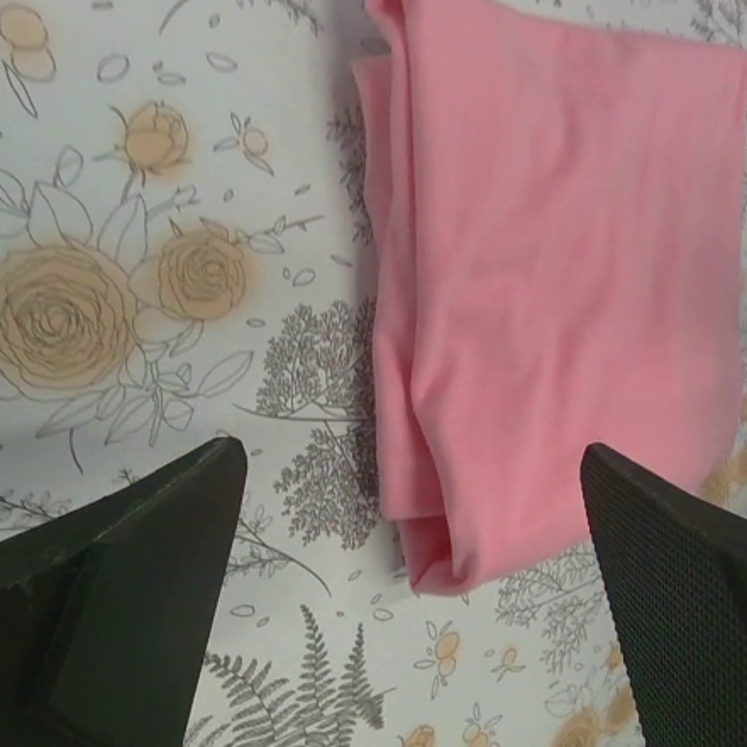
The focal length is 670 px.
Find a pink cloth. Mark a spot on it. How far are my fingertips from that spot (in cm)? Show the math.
Where the fingertips would meet: at (407, 454), depth ≈ 14.9 cm
Pink cloth: at (556, 163), depth ≈ 24.1 cm
Ahead = object depth − fingertip depth = 24.1 − 14.9 = 9.2 cm
Right of the fingertips ≈ 5.3 cm
Down from the fingertips ≈ -9.5 cm
Total distance = √(ahead² + right² + down²) = √(9.2² + 5.3² + (-9.5)²) = 14.2 cm
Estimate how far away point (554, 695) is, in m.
0.33
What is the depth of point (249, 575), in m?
0.22
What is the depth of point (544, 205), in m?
0.24
